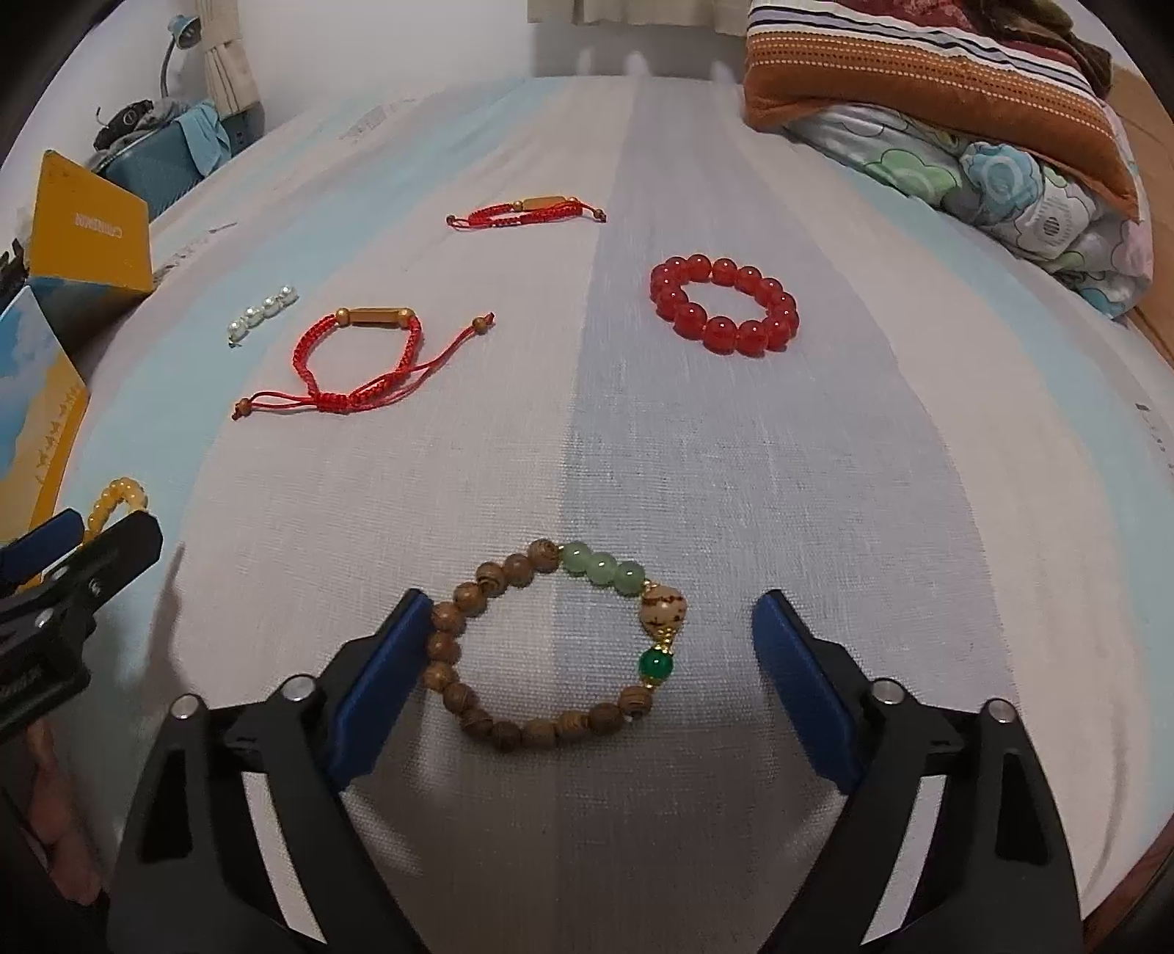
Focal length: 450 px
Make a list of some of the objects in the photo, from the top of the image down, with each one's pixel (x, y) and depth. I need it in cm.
1. red braided cord bracelet: [539, 210], 25.1 cm
2. white pearl hair clip: [252, 317], 18.2 cm
3. red bead bracelet: [719, 335], 16.5 cm
4. red braided cord bracelet: [389, 388], 14.9 cm
5. brown wooden bead bracelet: [662, 610], 10.4 cm

